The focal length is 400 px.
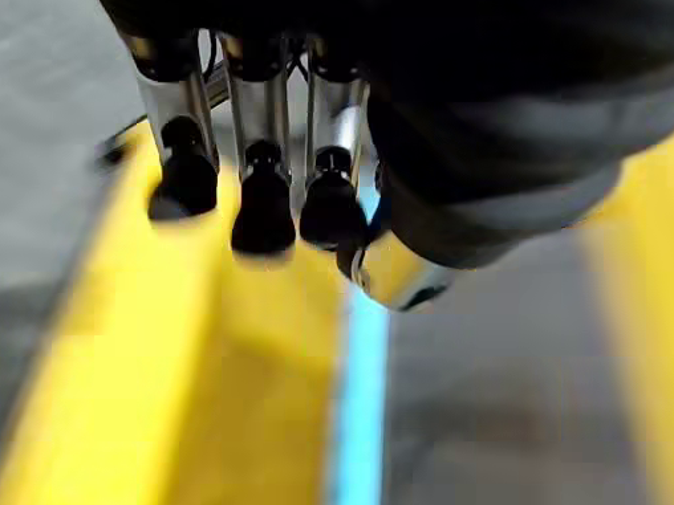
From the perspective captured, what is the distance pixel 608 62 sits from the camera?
0.046m

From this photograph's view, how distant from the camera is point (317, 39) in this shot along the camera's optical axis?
0.073 m

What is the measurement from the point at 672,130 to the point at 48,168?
2.452 ft

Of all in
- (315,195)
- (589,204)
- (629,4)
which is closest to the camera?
(629,4)

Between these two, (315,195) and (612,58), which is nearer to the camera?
(612,58)

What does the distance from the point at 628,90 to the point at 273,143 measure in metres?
0.098

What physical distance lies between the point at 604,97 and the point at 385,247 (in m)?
0.062

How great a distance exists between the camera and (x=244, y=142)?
5.06 inches

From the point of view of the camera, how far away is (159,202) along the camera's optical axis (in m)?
0.118

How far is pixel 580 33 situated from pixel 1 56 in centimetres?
79.7

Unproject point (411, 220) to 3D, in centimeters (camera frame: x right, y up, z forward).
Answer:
(1.5, 0.7, 8.3)

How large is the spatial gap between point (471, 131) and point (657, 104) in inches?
0.83

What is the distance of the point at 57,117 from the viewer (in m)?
0.632

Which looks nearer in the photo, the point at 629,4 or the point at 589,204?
the point at 629,4

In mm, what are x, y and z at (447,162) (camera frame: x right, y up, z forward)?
(17, 14, 65)

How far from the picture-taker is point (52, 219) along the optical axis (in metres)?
0.598

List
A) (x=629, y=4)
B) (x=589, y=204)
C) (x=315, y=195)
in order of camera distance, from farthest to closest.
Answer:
(x=315, y=195) > (x=589, y=204) > (x=629, y=4)

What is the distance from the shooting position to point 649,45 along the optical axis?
0.044m

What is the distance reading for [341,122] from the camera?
0.125m

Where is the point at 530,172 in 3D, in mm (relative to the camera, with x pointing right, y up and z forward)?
(28, 12, 60)

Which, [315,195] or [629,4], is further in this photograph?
[315,195]

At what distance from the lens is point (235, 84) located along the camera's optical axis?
0.378ft
